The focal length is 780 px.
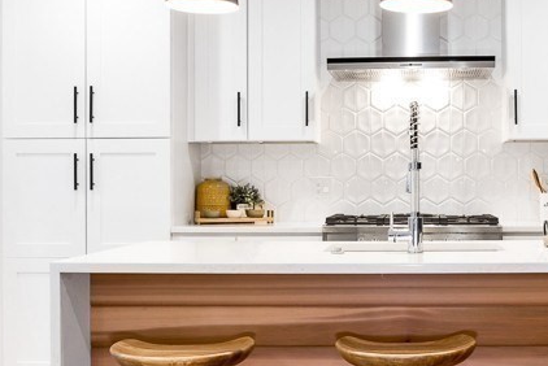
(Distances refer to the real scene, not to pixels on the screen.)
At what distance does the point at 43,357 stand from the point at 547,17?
11.5 feet

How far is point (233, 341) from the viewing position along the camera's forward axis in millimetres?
2388

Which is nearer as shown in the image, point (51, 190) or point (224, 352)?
point (224, 352)

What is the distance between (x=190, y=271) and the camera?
2431 millimetres

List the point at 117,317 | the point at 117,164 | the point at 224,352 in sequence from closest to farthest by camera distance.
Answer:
the point at 224,352, the point at 117,317, the point at 117,164

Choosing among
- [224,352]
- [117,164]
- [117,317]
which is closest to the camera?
[224,352]

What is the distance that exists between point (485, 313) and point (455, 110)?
265 centimetres

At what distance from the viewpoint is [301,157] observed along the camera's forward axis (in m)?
5.08

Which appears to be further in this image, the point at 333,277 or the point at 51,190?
the point at 51,190

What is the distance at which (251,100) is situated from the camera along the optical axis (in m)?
4.80

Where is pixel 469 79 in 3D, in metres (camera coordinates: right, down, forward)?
(1.24, -0.66, 4.82)

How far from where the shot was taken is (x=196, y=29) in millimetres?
4835

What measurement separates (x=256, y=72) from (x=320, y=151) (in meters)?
0.67

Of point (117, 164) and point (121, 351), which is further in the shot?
point (117, 164)

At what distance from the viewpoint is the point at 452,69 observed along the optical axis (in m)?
4.53

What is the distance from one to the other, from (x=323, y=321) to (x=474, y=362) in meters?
0.52

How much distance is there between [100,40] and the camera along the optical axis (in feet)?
15.4

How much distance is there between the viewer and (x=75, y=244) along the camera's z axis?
15.3 feet

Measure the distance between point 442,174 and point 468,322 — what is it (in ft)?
8.30

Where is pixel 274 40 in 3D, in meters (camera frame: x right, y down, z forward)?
(0.02, -0.86, 4.77)

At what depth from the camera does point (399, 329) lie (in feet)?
8.31

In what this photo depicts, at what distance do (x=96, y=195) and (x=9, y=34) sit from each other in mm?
1050

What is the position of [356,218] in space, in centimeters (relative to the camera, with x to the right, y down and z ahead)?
(50, 21, 461)
